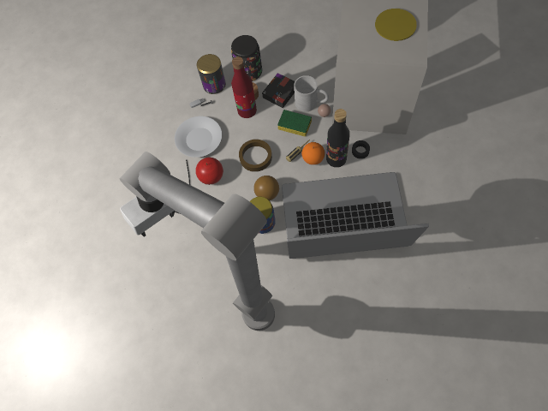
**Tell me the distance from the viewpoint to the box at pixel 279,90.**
1.59 m

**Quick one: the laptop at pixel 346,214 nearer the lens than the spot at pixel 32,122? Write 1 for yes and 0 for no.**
1

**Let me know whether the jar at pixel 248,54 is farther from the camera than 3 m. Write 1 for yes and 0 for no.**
0

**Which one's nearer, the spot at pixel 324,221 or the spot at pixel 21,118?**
The spot at pixel 324,221

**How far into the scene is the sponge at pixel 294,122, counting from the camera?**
1.54 m

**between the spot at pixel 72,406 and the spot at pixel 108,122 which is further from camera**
The spot at pixel 108,122

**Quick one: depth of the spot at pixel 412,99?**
1.37 m

